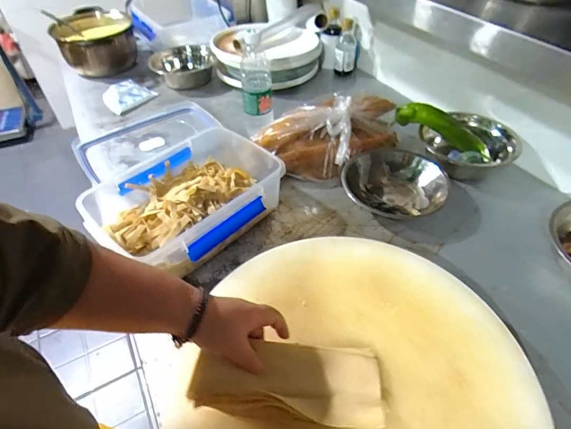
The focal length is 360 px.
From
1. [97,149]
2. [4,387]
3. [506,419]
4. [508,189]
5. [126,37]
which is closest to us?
[4,387]

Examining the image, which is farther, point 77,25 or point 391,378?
point 77,25

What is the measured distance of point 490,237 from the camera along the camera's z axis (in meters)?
0.615

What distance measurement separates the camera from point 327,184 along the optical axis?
28.37 inches

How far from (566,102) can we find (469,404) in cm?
55.2

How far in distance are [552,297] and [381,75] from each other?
71.6 centimetres

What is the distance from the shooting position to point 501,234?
0.617 metres

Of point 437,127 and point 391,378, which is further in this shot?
point 437,127

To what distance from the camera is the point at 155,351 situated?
1.618ft

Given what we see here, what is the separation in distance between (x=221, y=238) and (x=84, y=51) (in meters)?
0.798

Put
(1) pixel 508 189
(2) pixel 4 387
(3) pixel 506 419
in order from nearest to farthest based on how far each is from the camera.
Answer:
(2) pixel 4 387 → (3) pixel 506 419 → (1) pixel 508 189

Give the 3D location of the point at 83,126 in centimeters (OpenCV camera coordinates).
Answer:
(-51.2, -22.2, 91.3)

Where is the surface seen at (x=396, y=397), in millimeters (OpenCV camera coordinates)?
(126, 207, 408)

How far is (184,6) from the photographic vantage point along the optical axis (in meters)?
1.290

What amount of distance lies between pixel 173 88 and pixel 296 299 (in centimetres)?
79.4

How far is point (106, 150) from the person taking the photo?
0.834 metres

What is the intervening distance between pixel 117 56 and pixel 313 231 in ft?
2.771

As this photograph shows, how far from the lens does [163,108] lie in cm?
93.9

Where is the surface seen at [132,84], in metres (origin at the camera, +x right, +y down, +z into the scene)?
(-0.426, -0.361, 1.004)

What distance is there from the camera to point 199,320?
1.146 feet

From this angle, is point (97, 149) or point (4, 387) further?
point (97, 149)

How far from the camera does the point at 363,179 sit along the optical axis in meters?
0.703

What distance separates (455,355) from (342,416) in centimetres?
16.2
